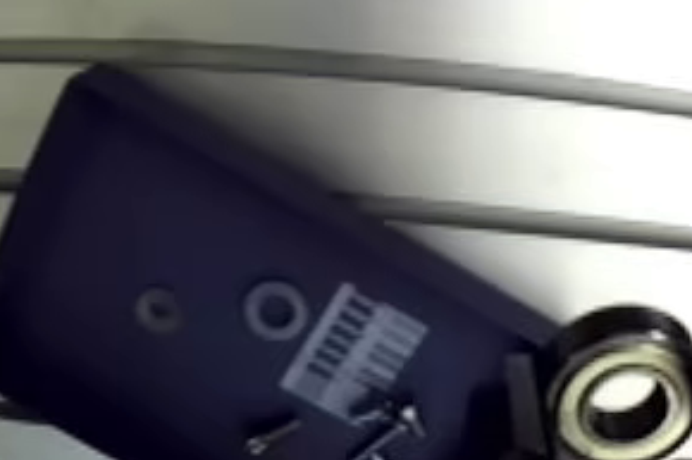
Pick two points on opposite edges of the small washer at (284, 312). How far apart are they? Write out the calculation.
True size ≈ 2.4 cm
Edge pixels: (244, 312), (309, 312)
Size in pixels = 309 − 244 = 65 px
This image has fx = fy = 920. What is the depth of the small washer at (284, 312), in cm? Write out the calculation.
Depth = focal length × true size / size in pixels = 920 × 2.4 / 65 = 34.0 cm
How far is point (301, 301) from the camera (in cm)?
32.7
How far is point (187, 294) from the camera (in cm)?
32.7
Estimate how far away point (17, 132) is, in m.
0.305
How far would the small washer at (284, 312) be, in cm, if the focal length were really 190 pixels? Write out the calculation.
Depth = focal length × true size / size in pixels = 190 × 2.4 / 65 = 7.0 cm
